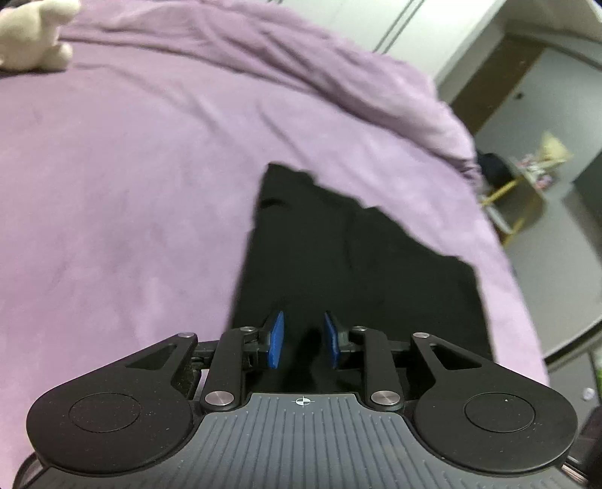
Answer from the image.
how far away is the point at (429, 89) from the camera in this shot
76.3 cm
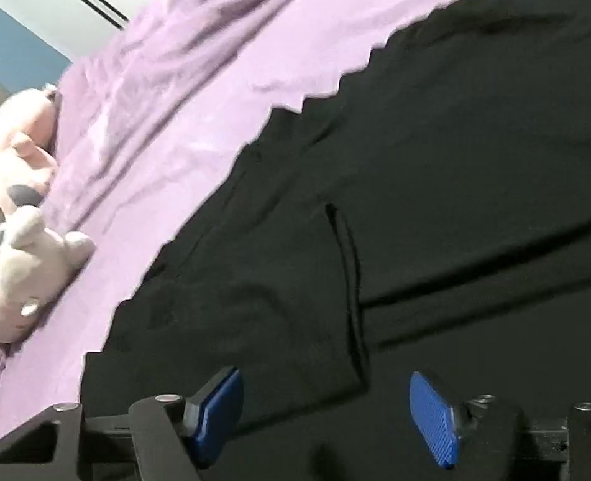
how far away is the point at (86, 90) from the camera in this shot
114.4 cm
